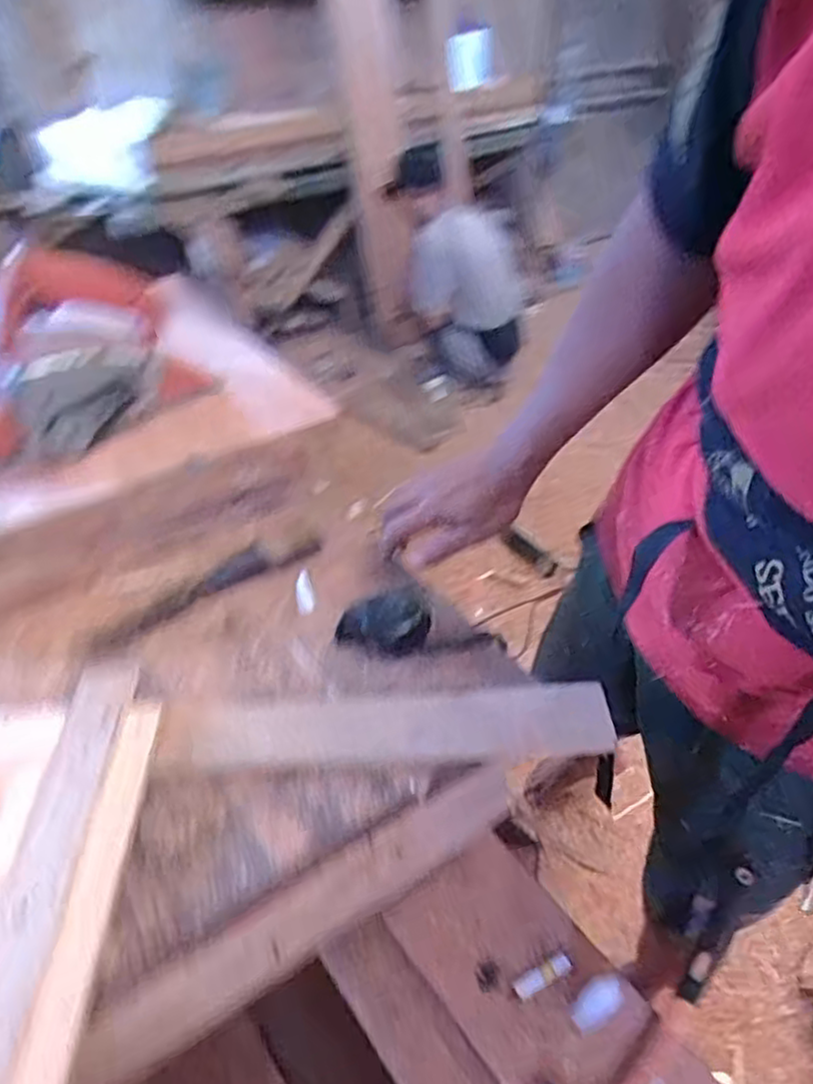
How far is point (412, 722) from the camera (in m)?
0.508
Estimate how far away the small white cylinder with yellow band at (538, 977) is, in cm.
54.0
